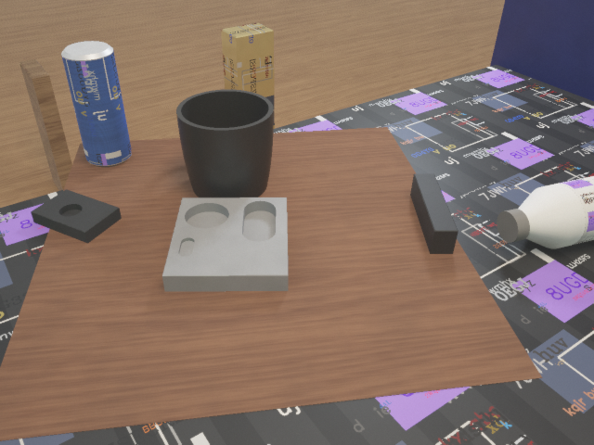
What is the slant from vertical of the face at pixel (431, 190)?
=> Around 90°
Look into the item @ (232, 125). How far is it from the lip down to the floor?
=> Around 8.8 cm
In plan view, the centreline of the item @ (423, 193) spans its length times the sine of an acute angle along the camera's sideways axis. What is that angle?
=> Around 2°
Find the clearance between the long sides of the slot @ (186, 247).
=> Around 1.2 cm
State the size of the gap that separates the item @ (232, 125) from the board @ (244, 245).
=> Around 1.0 cm
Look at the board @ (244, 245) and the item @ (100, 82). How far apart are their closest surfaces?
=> Around 12.9 cm
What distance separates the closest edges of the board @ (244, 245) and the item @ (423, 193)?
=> Around 13.6 cm
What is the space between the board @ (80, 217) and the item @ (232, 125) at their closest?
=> Around 8.0 cm
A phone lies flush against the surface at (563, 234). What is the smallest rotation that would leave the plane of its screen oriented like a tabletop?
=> Around 88°
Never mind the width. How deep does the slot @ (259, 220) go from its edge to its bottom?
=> Around 1.2 cm
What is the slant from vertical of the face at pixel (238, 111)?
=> Around 2°
